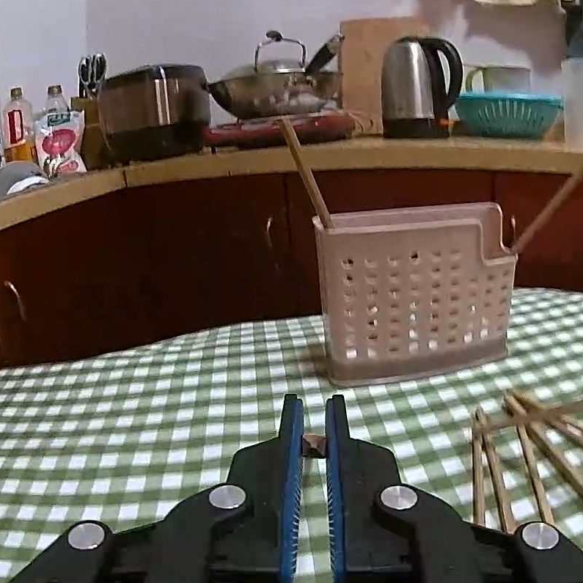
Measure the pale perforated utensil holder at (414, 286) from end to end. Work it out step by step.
True span ~ 15.8 cm
Edges: (411, 208), (428, 374)
Apparent span = sqrt((428 - 411)**2 + (374 - 208)**2) = 167 px
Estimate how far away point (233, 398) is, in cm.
40.2
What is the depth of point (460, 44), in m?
1.091
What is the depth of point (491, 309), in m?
0.404
